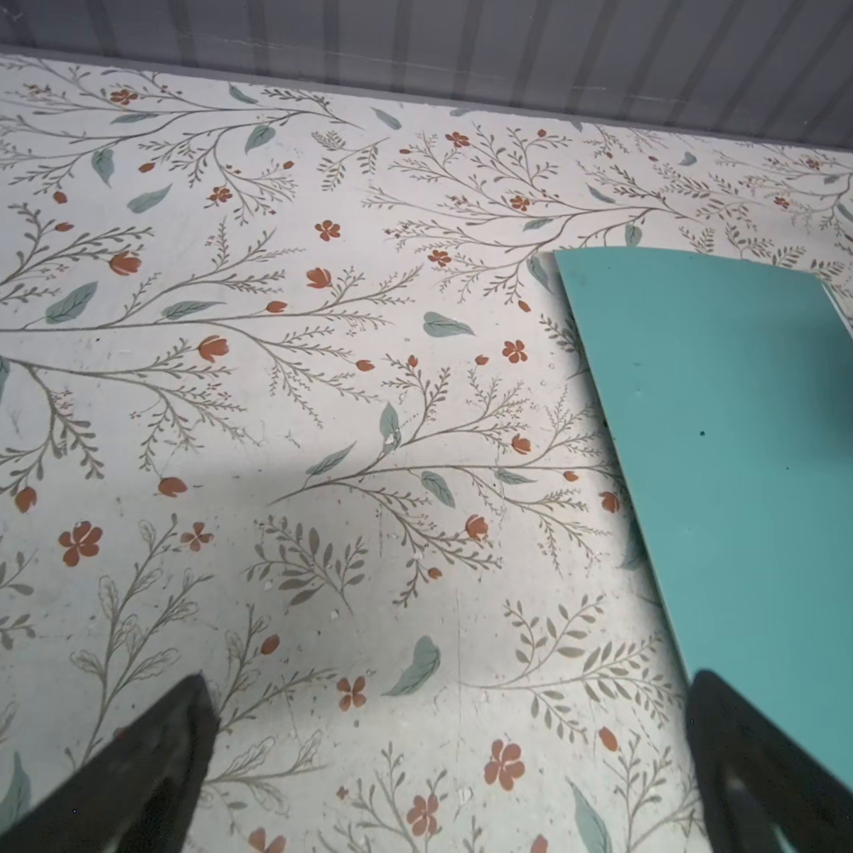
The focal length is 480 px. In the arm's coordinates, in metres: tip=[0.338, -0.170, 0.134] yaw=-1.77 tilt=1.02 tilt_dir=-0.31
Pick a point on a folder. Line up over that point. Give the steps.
Folder: at (799, 481)
Where the gripper would land: (391, 723)
Offset right in the picture: about 0.236 m
Offset up in the picture: about 0.116 m
Picture right, in the arm's axes = (cos(yaw), sin(yaw)) = (cos(-1.77), sin(-1.77)) = (-0.198, -0.980)
Picture up, in the arm's axes = (-sin(yaw), cos(yaw)) = (0.980, -0.198)
Move = offset right * picture right + offset up * picture up = 0.236 * (-0.198, -0.980) + 0.116 * (0.980, -0.198) = (0.067, -0.254) m
New position = tip + move = (0.338, -0.170) + (0.067, -0.254) = (0.405, -0.424) m
Distance to move = sqrt(0.067^2 + (-0.254)^2) = 0.263 m
Lined up before the move (within 0.02 m)? 0.263 >= 0.02, so no
